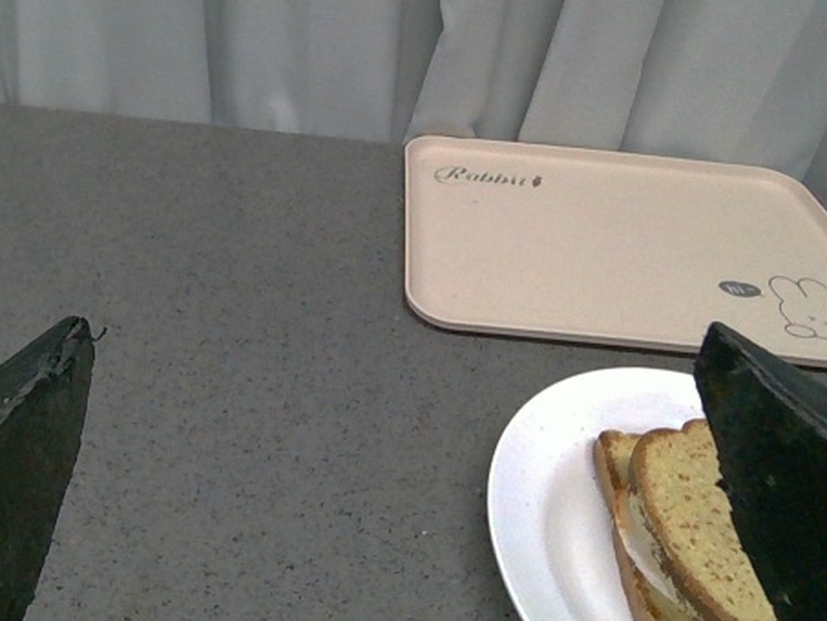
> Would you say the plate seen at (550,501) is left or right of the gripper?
right
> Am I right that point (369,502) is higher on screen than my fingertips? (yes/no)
no
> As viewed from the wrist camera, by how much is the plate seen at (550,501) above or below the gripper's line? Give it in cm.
down 25.5
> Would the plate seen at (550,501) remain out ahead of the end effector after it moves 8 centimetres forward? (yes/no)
yes
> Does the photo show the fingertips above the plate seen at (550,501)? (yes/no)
yes
